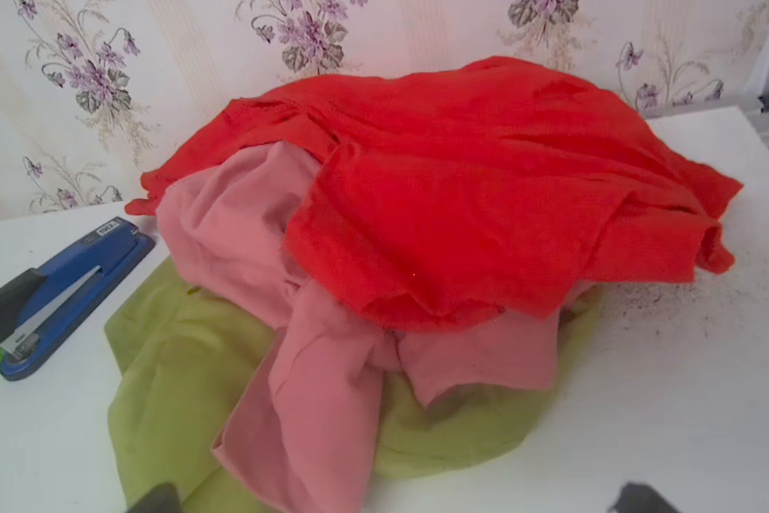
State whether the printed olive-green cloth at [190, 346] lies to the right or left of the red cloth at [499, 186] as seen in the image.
left
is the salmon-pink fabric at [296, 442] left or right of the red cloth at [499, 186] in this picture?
left
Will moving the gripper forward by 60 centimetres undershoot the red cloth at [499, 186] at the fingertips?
No.
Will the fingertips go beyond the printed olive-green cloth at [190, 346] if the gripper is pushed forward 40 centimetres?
Yes.
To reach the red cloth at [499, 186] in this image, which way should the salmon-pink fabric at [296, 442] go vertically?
up
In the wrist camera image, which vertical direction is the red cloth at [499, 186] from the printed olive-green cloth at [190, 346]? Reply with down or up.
up
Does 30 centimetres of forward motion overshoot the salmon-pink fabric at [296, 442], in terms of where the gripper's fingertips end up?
Yes.
